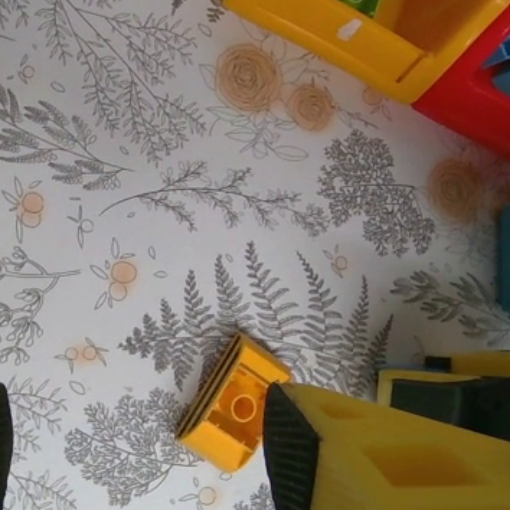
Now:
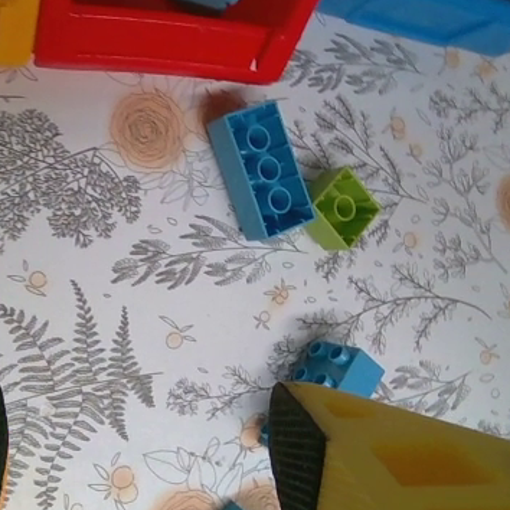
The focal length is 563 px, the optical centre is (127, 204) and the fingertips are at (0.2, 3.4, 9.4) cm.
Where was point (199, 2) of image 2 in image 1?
out of view
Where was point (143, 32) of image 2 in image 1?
[506, 115]
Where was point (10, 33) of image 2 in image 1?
[416, 79]
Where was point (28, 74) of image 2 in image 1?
[386, 113]
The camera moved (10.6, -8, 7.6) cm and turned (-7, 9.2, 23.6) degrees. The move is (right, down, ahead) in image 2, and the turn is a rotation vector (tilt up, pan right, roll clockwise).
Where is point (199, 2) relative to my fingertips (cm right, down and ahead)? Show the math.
In image 1: out of view, so can't triangulate
Depth ≈ 27.7 cm
Right of the camera = (x - centre x) · depth / focal length = (199 - 127) · 27.7 / 563 = 3.5 cm
Down from the camera = (y - centre y) · depth / focal length = (2 - 204) · 27.7 / 563 = -9.9 cm
From the fingertips = (right, down, depth) - fingertips = (3.5, -9.9, 27.7) - (0.2, 3.4, 9.4) = (3.3, -13.3, 18.3) cm
Would closing now pinch that exact spot? no
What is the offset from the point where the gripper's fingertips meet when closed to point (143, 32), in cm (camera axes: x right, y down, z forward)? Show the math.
In image 1: (506, 115)
Lens distortion: small
With the camera's turn undone = (506, 115) rotated by (7, -9.2, -23.6) degrees = (325, -67)
Shift in x = 325 - 143 = 182 px
Pixels from centre = 325 - 127 = 198 px
Depth = (focal length · move right - pixels from centre · move ahead) / shift = (563 · 10.6 - 198 · 7.6) / 182 = (5967.8 - 1504.8) / 182 = 4463 / 182 = 24.5 cm
Right of the camera = (x - centre x) · depth / focal length = (143 - 127) · 24.5 / 563 = 0.7 cm
Down from the camera = (y - centre y) · depth / focal length = (32 - 204) · 24.5 / 563 = -7.5 cm
From the fingertips = (right, down, depth) - fingertips = (0.7, -7.5, 24.5) - (0.2, 3.4, 9.4) = (0.5, -10.9, 15.1) cm
Would closing now pinch that exact spot? no
